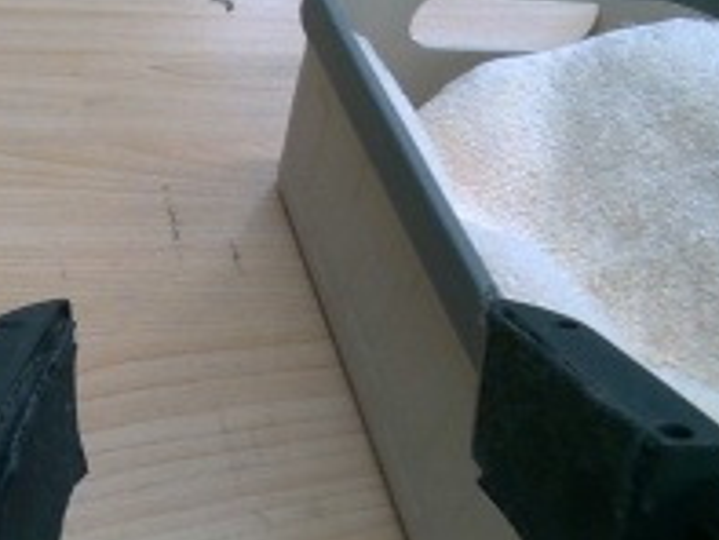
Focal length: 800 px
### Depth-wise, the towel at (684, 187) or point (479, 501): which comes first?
point (479, 501)

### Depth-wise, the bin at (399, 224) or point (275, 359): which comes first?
bin at (399, 224)

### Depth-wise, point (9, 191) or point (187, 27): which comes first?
point (9, 191)

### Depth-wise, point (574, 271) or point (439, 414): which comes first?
point (439, 414)

